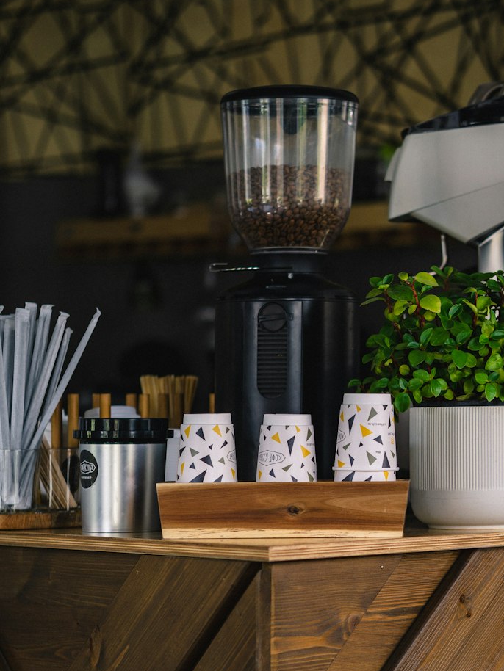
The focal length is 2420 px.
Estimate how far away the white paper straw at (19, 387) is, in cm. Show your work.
Endpoints: (22, 308), (17, 450)
True span ≈ 17.7 cm
Apparent span = √((22 - 17)² + (450 - 308)²) = 142 px
Distance from the camera = focal length · true span / apparent span = 2420 · 17.7 / 142 = 301.6 cm
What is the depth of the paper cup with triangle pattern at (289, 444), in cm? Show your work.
Endpoints: (285, 414), (285, 482)
True span ≈ 8.1 cm
Apparent span = 482 - 414 = 68 px
Distance from the camera = focal length · true span / apparent span = 2420 · 8.1 / 68 = 288.3 cm
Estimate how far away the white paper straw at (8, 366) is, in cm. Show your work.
Endpoints: (10, 314), (10, 431)
True span ≈ 14.7 cm
Apparent span = 431 - 314 = 117 px
Distance from the camera = focal length · true span / apparent span = 2420 · 14.7 / 117 = 304.1 cm
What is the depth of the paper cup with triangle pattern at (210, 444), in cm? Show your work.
Endpoints: (207, 413), (207, 482)
True span ≈ 8.2 cm
Apparent span = 482 - 413 = 69 px
Distance from the camera = focal length · true span / apparent span = 2420 · 8.2 / 69 = 287.6 cm
